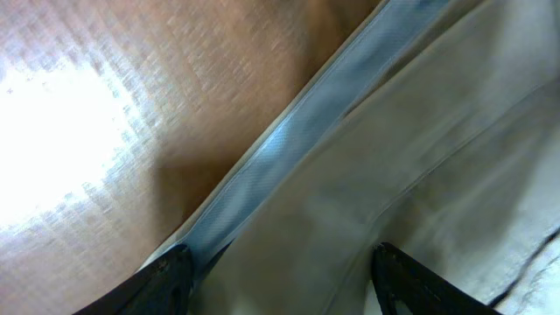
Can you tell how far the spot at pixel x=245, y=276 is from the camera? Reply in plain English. From the lens, the spot at pixel x=245, y=276 is about 9.7 cm away.
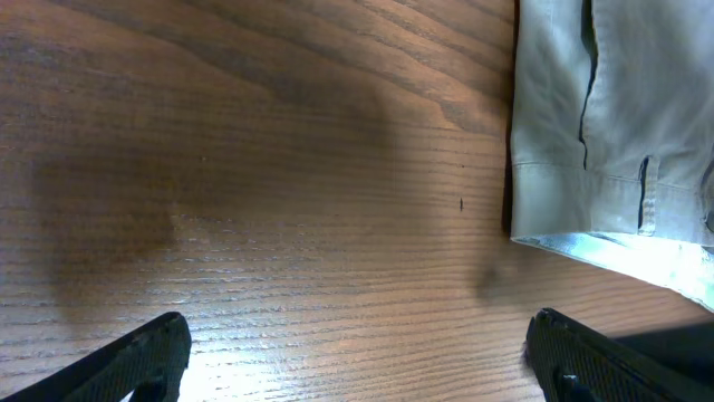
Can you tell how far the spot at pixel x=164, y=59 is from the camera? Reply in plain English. From the lens, the spot at pixel x=164, y=59 is about 12.0 cm away.
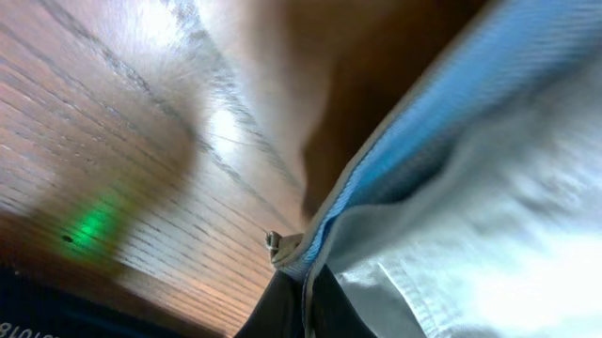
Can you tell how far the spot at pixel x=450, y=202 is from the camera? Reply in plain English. From the lens, the spot at pixel x=450, y=202 is about 11.8 cm away.
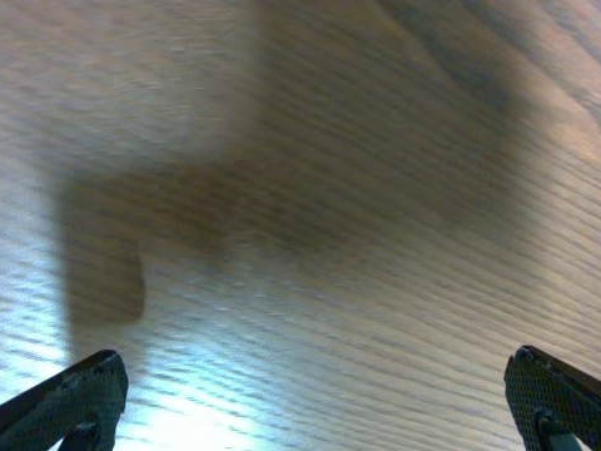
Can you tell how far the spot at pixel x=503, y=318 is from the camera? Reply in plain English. From the lens, the spot at pixel x=503, y=318 is about 13.7 cm away.
